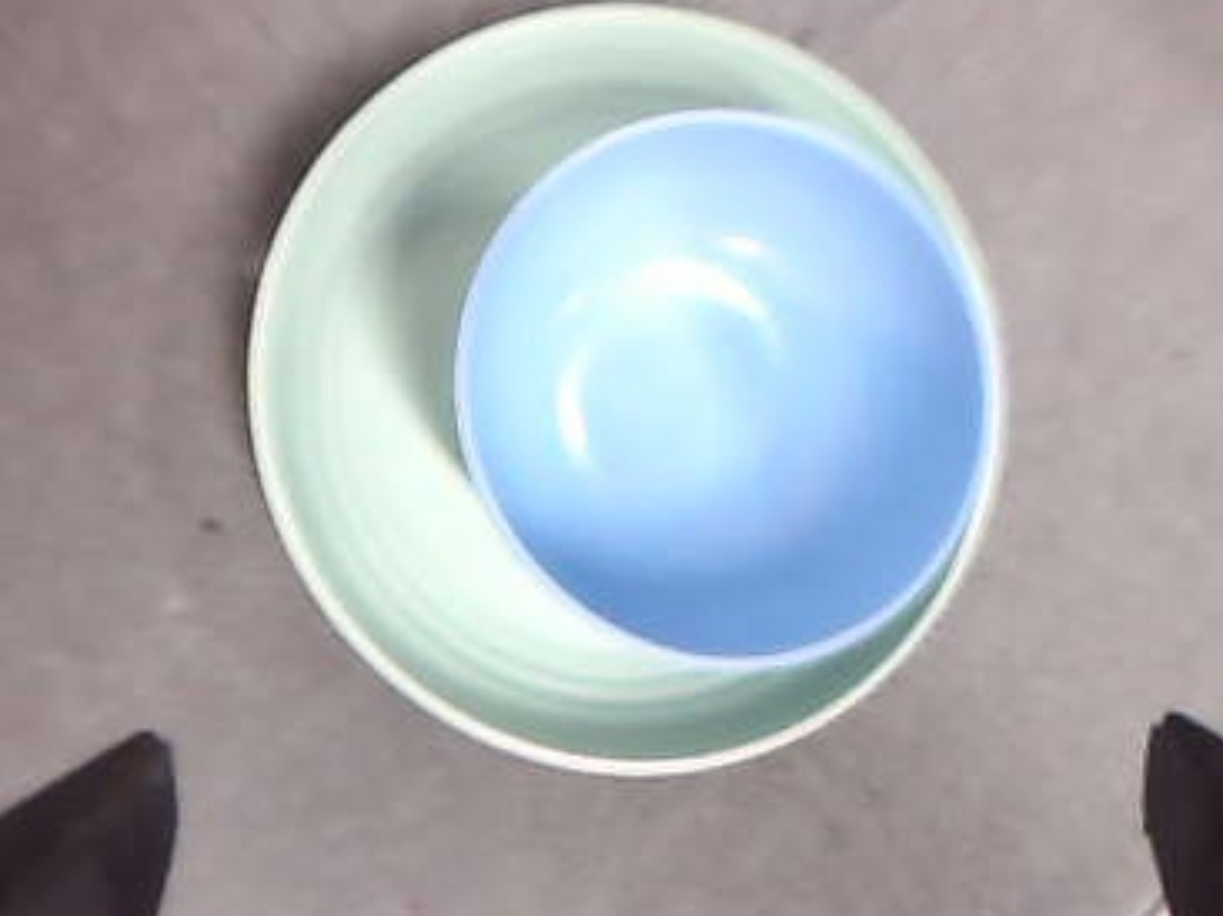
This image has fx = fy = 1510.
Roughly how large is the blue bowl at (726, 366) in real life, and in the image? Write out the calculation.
Physical size ≈ 13.5 cm
Edges: (475, 275), (982, 492)
Size in the image = √((982 - 475)² + (492 - 275)²) = 551 px
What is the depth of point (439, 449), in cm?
39.9
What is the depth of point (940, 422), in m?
0.391
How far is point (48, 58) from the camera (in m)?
0.395
